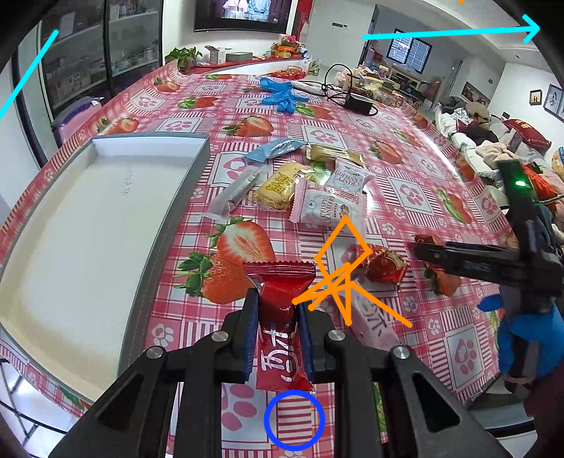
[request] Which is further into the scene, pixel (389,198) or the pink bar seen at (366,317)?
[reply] pixel (389,198)
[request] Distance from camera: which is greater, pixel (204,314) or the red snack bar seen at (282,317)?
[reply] pixel (204,314)
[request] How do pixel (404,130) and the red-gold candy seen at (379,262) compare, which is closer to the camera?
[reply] red-gold candy seen at (379,262)
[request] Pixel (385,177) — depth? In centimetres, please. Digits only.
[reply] 29.1
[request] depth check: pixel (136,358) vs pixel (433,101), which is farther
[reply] pixel (433,101)
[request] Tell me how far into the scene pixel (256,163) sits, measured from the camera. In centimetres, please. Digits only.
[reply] 25.3
